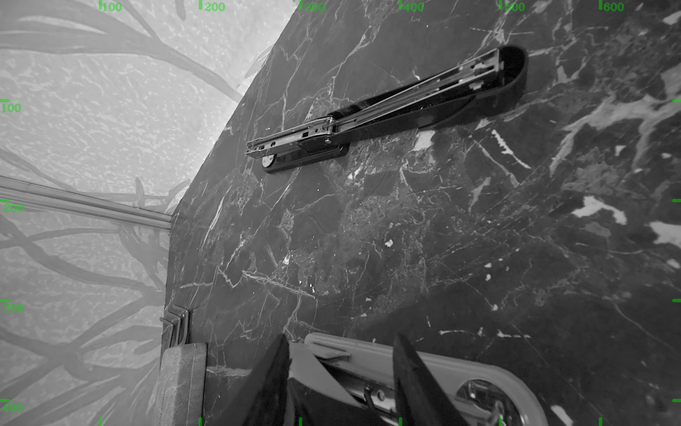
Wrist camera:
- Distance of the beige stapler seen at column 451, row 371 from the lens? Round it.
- 13 cm
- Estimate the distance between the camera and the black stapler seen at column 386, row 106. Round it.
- 18 cm
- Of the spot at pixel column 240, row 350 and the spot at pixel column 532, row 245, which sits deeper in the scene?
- the spot at pixel column 240, row 350
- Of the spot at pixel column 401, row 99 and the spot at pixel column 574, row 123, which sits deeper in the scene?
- the spot at pixel column 401, row 99
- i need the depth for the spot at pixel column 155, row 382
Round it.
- 47 cm
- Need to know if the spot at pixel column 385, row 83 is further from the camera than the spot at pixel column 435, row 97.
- yep
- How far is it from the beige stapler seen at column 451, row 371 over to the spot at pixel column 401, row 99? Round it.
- 16 cm
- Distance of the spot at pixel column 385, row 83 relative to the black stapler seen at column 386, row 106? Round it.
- 6 cm
